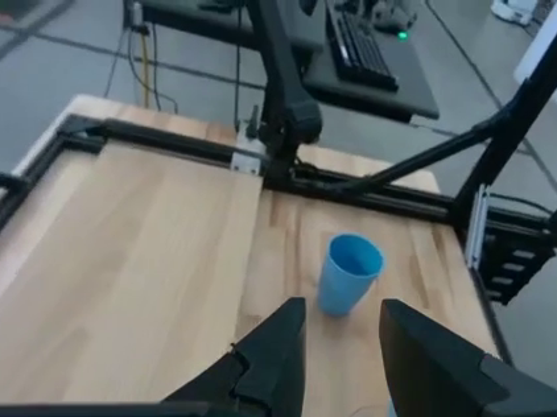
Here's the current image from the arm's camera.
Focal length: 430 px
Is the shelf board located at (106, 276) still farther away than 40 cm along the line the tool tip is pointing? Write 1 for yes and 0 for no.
0
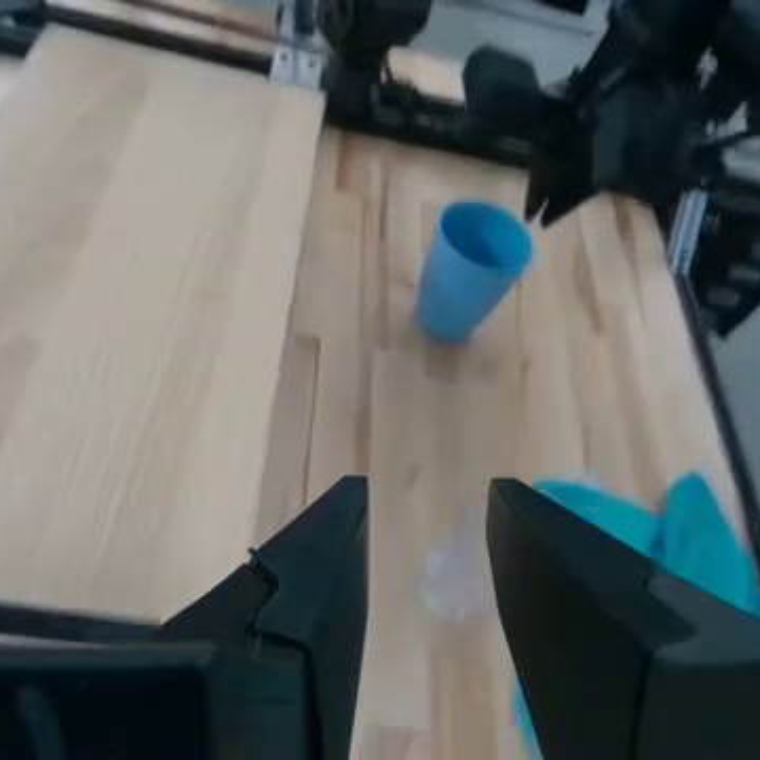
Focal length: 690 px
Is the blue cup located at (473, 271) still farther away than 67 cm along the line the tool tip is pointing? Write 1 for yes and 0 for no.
0
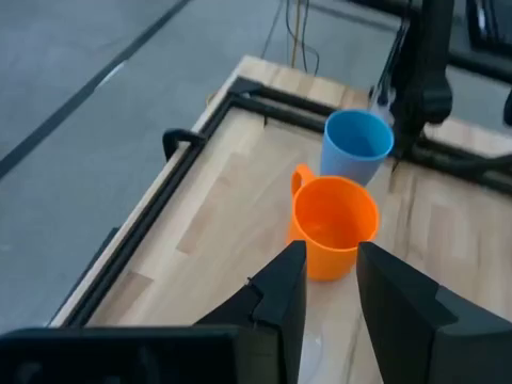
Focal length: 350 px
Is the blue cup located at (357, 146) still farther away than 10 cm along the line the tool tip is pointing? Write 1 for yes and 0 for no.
1
